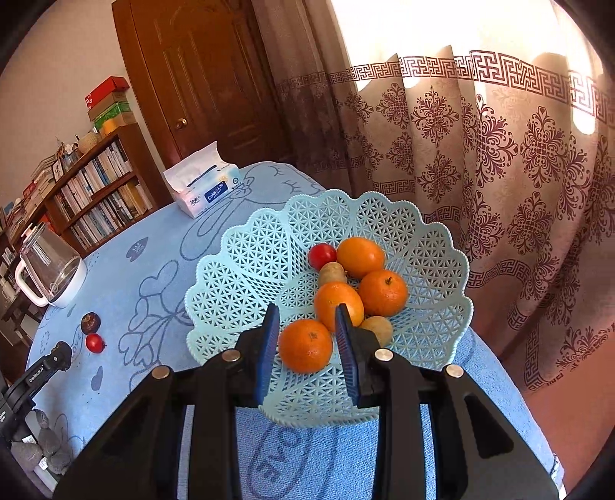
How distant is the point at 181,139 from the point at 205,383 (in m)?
1.46

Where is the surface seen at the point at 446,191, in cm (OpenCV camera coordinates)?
(38.3, -16.4, 54.1)

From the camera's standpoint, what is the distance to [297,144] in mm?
1043

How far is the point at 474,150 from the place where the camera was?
1.109 ft

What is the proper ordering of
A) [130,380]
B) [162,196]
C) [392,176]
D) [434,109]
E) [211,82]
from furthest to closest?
[162,196]
[211,82]
[392,176]
[434,109]
[130,380]

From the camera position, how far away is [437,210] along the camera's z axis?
0.57 m

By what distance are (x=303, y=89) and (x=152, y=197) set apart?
94.4 cm

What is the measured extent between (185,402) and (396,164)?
79.2cm

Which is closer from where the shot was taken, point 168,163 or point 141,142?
point 141,142

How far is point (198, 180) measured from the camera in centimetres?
40.3

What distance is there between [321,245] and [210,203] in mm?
283

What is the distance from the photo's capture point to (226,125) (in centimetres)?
117.0

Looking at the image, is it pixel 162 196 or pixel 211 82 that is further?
pixel 162 196

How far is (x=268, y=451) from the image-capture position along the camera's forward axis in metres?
0.12

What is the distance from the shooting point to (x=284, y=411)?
0.11m

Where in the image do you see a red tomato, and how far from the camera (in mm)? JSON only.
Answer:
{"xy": [322, 256], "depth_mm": 221}

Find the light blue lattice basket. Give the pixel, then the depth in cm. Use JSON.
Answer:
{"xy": [246, 269], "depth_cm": 22.5}

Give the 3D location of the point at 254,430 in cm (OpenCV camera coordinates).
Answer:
(-3.7, 13.0, 13.3)

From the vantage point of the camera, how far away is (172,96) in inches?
38.20
